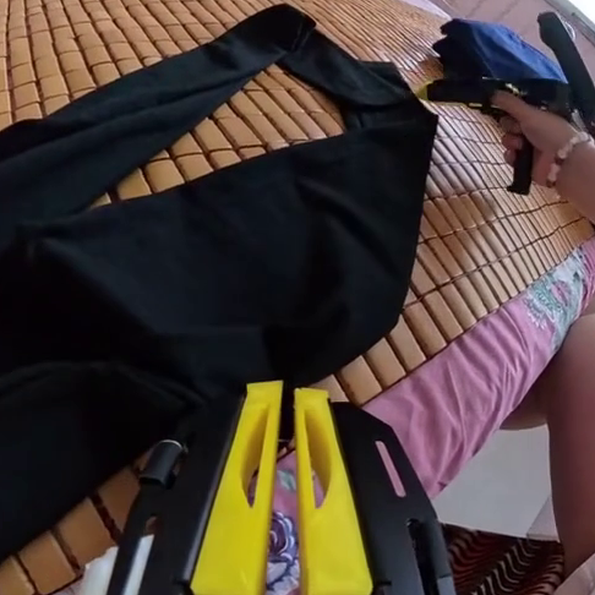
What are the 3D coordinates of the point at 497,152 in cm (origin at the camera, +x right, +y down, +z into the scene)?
(27.8, -22.0, 43.2)

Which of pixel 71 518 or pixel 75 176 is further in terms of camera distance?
pixel 75 176

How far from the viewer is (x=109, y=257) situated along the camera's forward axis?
160mm

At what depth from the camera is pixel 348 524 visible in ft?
0.21

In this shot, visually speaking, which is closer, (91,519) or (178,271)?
(91,519)

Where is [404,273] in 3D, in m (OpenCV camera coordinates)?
(0.073, -0.018, 0.233)

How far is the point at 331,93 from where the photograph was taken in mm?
317

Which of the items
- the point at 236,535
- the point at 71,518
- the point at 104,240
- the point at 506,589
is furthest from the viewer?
the point at 506,589

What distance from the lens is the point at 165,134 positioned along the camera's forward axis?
212 millimetres

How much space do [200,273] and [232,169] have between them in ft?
0.26

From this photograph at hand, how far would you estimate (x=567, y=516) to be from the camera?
0.24 m

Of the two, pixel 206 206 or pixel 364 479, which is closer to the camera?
pixel 364 479

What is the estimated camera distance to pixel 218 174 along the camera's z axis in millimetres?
211

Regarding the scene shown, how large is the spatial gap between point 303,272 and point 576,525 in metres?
0.36

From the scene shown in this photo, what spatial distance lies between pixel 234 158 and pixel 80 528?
23.2 centimetres

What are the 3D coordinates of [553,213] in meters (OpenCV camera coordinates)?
(0.385, -0.150, 0.443)

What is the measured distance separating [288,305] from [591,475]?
32.4cm

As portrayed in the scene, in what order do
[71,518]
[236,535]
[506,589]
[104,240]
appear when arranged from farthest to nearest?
[506,589]
[104,240]
[71,518]
[236,535]

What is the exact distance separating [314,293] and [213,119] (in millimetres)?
160

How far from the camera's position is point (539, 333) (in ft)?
0.98

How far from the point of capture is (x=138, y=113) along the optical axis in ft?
0.66

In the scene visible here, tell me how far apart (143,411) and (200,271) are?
7.9 cm

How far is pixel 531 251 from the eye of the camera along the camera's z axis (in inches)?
13.64
